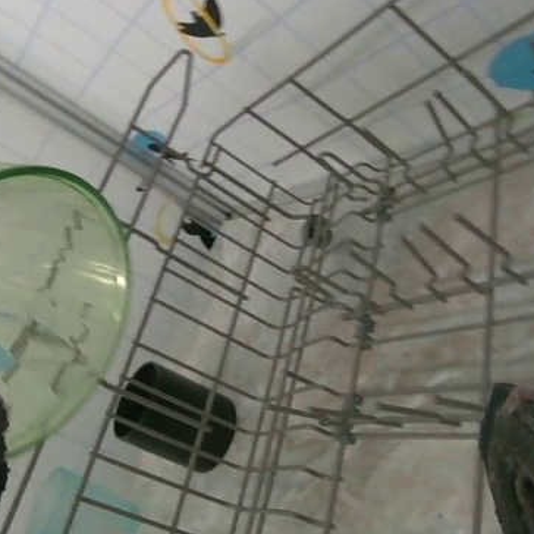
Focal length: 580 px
Q: Would rotating the camera to the right push the dish rack at [515, 251] further from the centre of view?
A: No
Q: Sorting detections by x ascending, would the dish rack at [515, 251] come before or after an object sitting exactly at the image centre?
A: After
